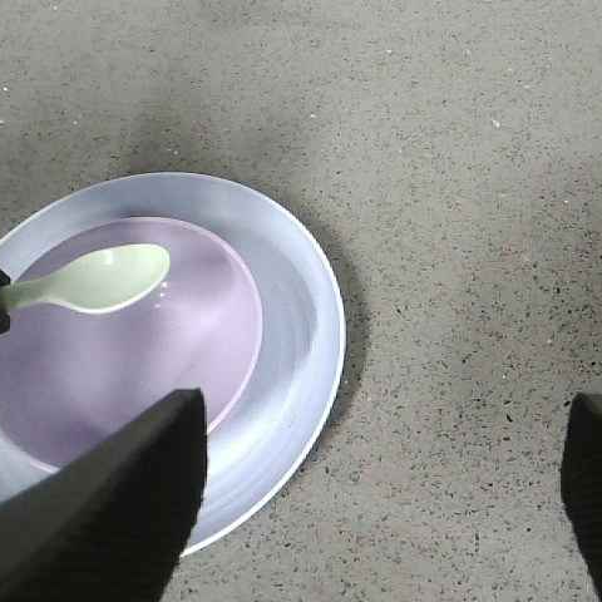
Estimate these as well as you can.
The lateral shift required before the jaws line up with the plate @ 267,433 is 2.4 in to the left.
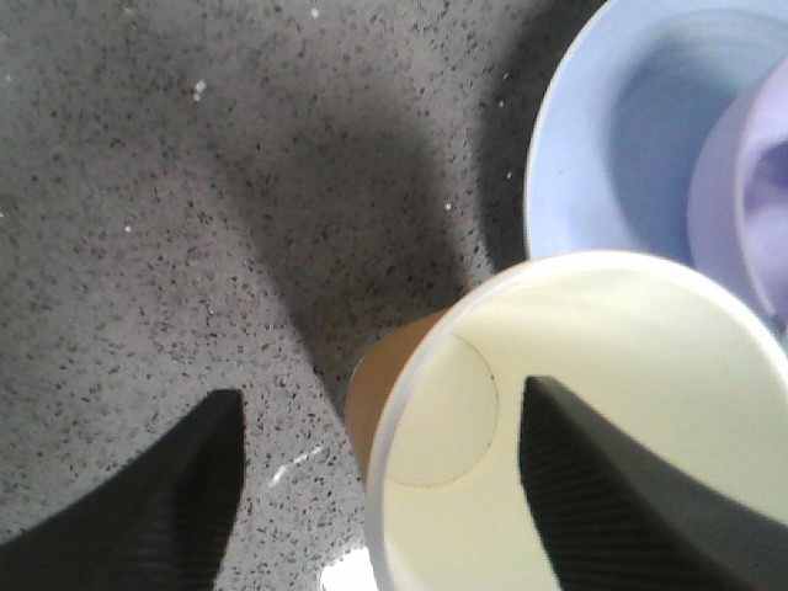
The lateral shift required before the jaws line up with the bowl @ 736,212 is 4.6 in to the right.
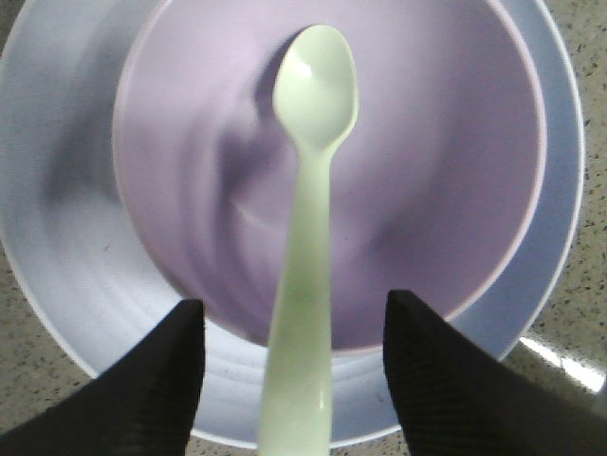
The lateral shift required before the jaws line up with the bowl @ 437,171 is 2.2 in to the right.
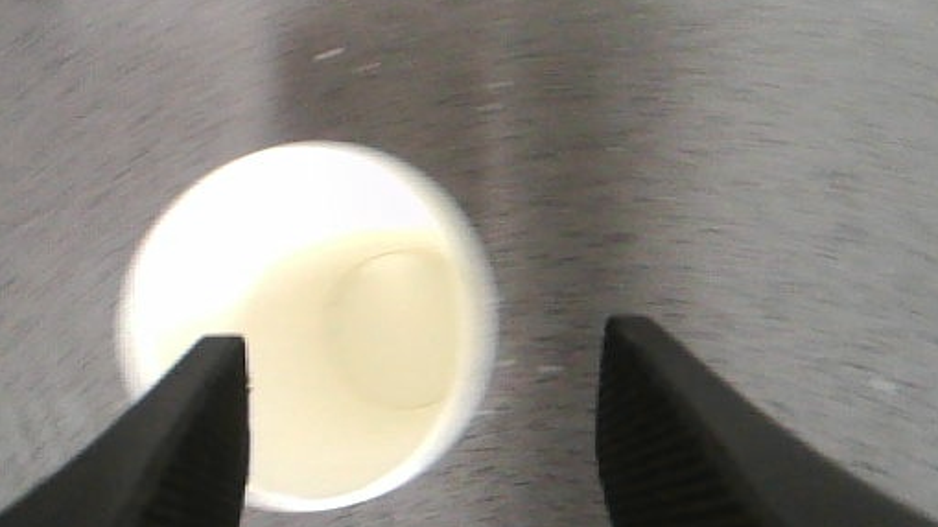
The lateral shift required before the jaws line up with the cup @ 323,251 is 1.2 in to the left.
